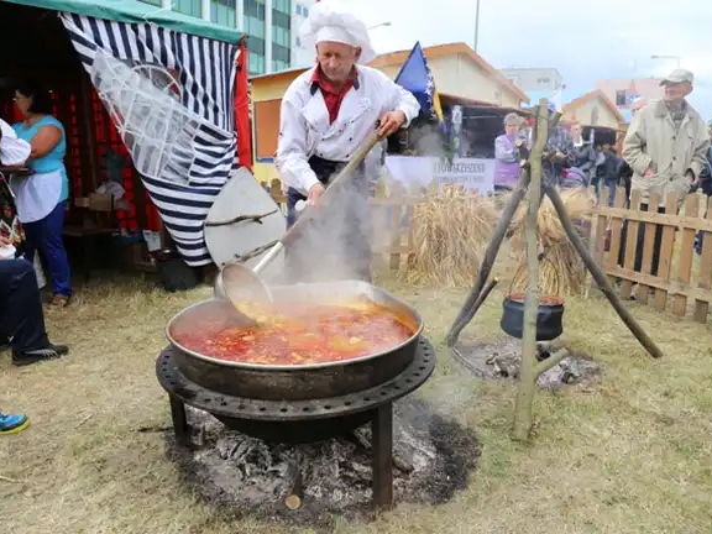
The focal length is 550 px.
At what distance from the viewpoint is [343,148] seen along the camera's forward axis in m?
3.54

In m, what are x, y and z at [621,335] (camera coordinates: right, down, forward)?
(2.29, 0.59, 4.82)

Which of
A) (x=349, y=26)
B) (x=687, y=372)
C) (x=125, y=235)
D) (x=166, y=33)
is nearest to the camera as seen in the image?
(x=349, y=26)

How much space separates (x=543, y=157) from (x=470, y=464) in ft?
5.80

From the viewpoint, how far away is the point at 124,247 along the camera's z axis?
23.0ft

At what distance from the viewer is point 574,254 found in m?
5.92

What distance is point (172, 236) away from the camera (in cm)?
583

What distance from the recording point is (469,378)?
386 cm

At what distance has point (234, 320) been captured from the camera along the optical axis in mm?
2718

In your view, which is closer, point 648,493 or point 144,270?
point 648,493

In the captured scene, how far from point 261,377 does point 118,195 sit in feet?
18.4

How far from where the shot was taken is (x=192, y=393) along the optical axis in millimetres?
2156

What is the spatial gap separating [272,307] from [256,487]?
872 mm

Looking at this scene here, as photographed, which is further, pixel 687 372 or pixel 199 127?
pixel 199 127

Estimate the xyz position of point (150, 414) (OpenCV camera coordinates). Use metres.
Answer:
(-1.26, 0.90, 3.31)

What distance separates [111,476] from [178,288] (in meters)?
3.55

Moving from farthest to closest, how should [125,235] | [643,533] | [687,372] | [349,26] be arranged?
[125,235]
[687,372]
[349,26]
[643,533]

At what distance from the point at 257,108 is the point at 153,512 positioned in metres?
13.3

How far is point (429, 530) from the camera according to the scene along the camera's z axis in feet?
7.63

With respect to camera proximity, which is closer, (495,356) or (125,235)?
(495,356)

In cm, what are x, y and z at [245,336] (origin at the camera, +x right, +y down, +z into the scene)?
(-51, 32, 253)

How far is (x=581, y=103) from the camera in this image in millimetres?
24167

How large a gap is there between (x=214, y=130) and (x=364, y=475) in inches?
168
